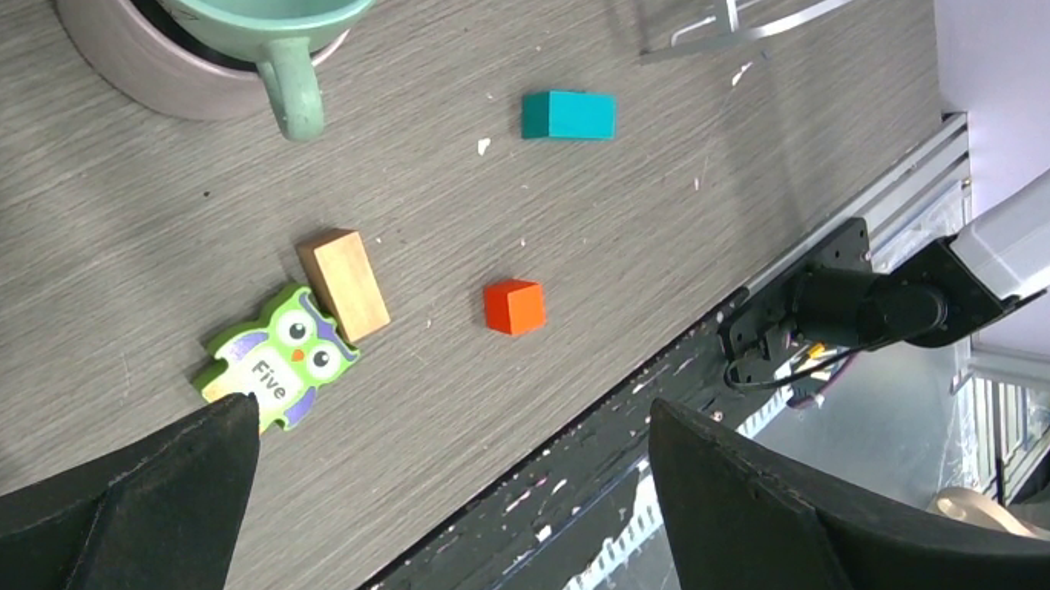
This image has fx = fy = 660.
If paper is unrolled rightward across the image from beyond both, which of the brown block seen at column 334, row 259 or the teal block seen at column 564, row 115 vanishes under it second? the teal block
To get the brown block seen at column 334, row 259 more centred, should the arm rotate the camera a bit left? yes
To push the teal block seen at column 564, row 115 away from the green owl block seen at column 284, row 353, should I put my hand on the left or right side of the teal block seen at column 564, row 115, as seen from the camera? left
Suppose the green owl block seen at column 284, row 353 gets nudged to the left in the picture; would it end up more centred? no
